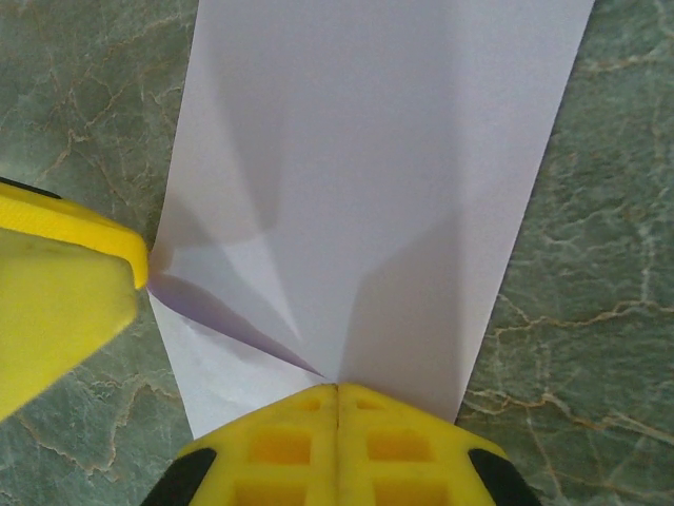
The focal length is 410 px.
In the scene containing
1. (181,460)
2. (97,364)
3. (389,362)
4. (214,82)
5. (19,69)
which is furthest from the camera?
(19,69)

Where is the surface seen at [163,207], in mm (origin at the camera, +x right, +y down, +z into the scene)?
(-54, -13, 126)

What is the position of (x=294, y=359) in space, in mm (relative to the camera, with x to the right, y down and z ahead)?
(-12, 27, 102)

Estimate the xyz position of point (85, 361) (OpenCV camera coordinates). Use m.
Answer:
(-0.097, 0.042, 0.155)

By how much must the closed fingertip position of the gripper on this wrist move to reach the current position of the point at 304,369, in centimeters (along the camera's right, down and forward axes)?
(-0.9, -0.6, 0.6)

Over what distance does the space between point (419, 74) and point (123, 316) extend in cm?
7.8

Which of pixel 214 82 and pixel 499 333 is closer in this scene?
pixel 499 333

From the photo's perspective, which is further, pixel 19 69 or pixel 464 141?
pixel 19 69

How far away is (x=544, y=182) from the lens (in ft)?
0.23

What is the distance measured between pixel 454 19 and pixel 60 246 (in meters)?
0.09

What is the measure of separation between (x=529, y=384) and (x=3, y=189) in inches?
5.56

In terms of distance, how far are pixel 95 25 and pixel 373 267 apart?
5.27 inches

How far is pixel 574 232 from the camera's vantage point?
0.07 m

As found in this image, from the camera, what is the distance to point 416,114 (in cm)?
8.3

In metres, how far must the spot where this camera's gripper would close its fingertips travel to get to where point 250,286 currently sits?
0.04

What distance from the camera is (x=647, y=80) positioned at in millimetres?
63

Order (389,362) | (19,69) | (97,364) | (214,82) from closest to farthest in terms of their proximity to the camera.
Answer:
(389,362) → (214,82) → (97,364) → (19,69)

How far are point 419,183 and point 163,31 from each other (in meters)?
0.10

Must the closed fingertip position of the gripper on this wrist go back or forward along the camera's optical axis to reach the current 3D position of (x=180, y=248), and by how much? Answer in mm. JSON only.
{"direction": "forward", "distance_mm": 29}

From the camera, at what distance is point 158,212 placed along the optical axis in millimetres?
128

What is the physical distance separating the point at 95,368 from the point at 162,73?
0.354 feet

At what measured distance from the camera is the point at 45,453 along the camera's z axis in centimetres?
17.6

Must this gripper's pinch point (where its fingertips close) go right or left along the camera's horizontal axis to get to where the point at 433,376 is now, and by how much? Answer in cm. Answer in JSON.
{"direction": "right", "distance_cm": 1.8}

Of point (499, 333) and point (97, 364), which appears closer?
point (499, 333)

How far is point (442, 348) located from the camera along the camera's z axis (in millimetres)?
82

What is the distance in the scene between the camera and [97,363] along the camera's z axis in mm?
151

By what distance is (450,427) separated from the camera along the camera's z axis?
70 millimetres
